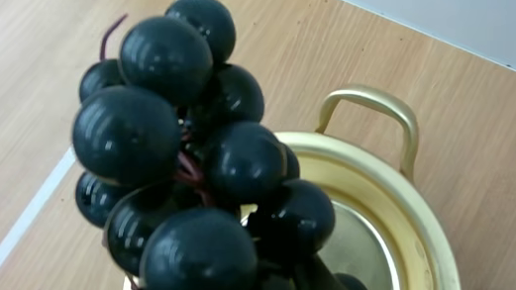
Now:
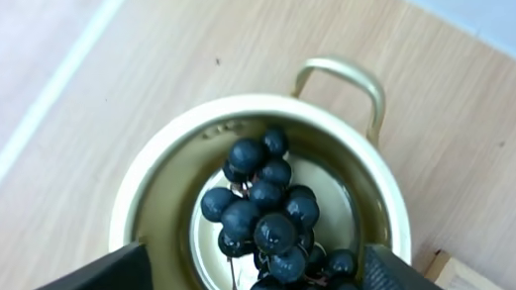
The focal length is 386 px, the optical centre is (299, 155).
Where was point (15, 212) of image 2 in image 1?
[34, 268]
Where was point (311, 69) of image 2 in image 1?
[336, 99]
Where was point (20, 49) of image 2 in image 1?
[53, 106]
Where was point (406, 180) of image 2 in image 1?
[447, 223]
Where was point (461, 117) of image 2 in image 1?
[502, 151]
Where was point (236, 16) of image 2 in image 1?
[259, 63]
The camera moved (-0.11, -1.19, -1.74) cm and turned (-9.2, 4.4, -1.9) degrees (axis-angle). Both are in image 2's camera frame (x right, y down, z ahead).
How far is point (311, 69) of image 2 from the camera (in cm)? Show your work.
Match in image 1: (336, 99)
Lens distortion: small
Without the rotation = (336, 99) rotated by (9.2, -4.4, 1.9) degrees = (310, 35)
Disparity in y = 35 - 69 = -34 px
Pixels from centre = 35 - 155 = -120 px
Depth = (focal length × move down - pixels from centre × move ahead) / disparity = (386 × (-1.19) - (-120) × (-1.74)) / (-34) = (-459.34 - 208.8) / (-34) = -668.14 / (-34) = 19.7 cm
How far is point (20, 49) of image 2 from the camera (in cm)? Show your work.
Match in image 1: (53, 106)
Lens distortion: small
Without the rotation = (53, 106) rotated by (9.2, -4.4, 1.9) degrees = (2, 27)
Disparity in y = 27 - 49 = -22 px
Pixels from centre = 27 - 155 = -128 px
Depth = (focal length × move down - pixels from centre × move ahead) / disparity = (386 × (-1.19) - (-128) × (-1.74)) / (-22) = (-459.34 - 222.72) / (-22) = -682.06 / (-22) = 31.0 cm
